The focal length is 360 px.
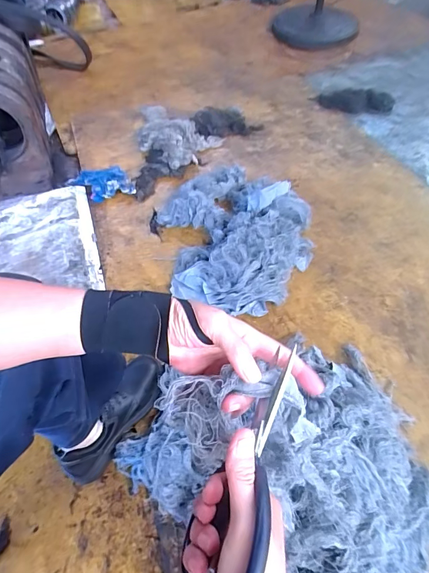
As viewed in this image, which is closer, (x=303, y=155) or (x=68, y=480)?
(x=68, y=480)

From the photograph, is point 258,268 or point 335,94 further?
point 335,94

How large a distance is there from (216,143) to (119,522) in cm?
111.9

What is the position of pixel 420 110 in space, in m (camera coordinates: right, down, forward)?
(0.750, -0.640, 1.299)

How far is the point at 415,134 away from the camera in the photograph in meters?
1.207

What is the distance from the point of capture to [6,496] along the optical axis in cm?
68.5

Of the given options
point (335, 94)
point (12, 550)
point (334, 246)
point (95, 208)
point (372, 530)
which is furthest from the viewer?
point (335, 94)

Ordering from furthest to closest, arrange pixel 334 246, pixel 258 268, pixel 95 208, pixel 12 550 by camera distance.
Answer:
pixel 95 208 → pixel 334 246 → pixel 258 268 → pixel 12 550

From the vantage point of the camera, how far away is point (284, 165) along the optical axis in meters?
1.177

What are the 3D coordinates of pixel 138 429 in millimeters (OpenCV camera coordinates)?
(-155, 293, 734)

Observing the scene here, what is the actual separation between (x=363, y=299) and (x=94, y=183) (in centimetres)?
87.3

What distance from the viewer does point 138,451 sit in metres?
0.674

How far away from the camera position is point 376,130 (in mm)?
1242

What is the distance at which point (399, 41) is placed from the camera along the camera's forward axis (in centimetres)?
160.3

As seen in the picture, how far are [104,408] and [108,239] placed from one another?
546 millimetres

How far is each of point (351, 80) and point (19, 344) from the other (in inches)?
62.59

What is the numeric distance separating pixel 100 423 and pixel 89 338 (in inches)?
15.39

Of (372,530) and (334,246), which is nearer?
(372,530)

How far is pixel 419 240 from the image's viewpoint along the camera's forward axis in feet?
3.231

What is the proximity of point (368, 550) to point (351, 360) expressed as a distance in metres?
0.364

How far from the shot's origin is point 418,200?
3.450ft

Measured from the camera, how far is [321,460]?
54.7cm

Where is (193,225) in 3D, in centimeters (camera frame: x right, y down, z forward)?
(-6.0, -17.6, 103.2)
